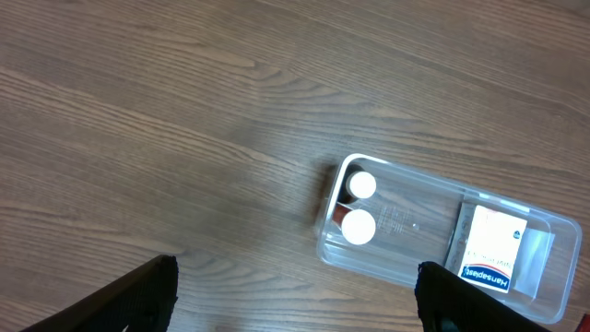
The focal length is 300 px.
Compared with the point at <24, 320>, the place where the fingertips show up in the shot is higher.
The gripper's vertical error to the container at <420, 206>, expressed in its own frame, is 17.9 cm down.
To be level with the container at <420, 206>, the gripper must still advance 30.9 cm.
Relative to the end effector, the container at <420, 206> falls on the right.
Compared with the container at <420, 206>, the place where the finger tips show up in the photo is lower.
